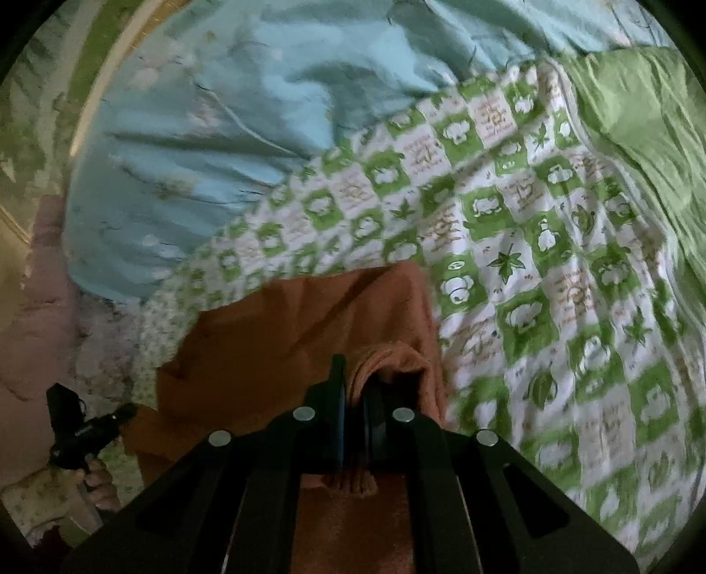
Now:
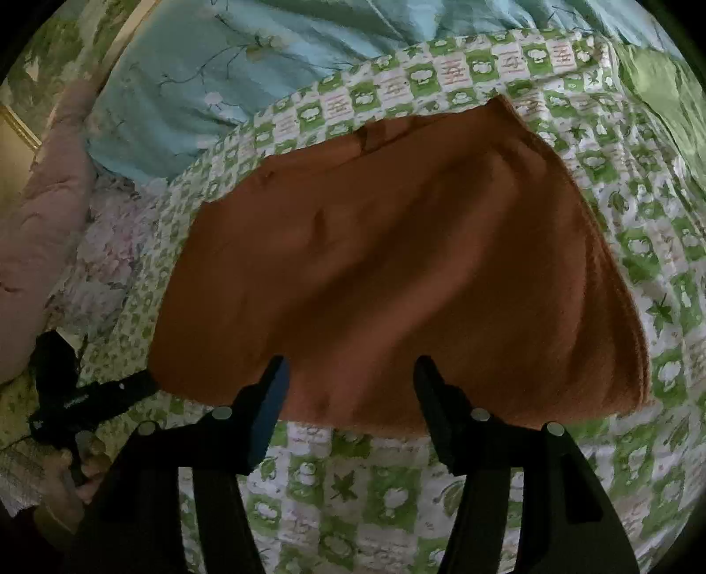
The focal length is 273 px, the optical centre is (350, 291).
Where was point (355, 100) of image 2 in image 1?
[264, 244]
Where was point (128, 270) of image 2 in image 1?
[122, 386]
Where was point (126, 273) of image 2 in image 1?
[122, 389]
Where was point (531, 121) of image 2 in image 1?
[439, 262]
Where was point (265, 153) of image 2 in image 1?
[202, 306]
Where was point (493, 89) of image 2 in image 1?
[404, 202]
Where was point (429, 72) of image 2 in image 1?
[326, 199]
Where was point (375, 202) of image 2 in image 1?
[279, 384]
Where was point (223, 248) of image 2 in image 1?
[181, 403]
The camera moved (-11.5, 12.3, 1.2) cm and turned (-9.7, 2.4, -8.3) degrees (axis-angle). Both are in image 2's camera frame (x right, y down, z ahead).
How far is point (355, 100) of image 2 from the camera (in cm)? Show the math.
In image 1: (264, 244)
Lens distortion: too large to triangulate
Estimated depth ≈ 29.5 cm
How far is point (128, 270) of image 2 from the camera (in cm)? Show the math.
In image 1: (122, 386)
Lens distortion: too large to triangulate
Estimated depth ≈ 47.8 cm
